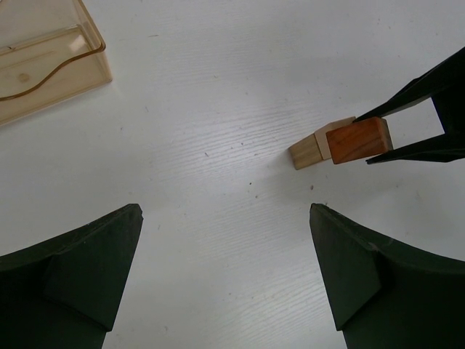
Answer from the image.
In the left-right direction, the reddish-brown block at (357, 140) is displaced from the claw by 10.9 cm to the right.
Relative to my fingers, the tan cuboid at (314, 147) is on my right.
Depth-wise, along the approach, the tan cuboid at (314, 147) lies in front of the fingers by 12.2 cm.
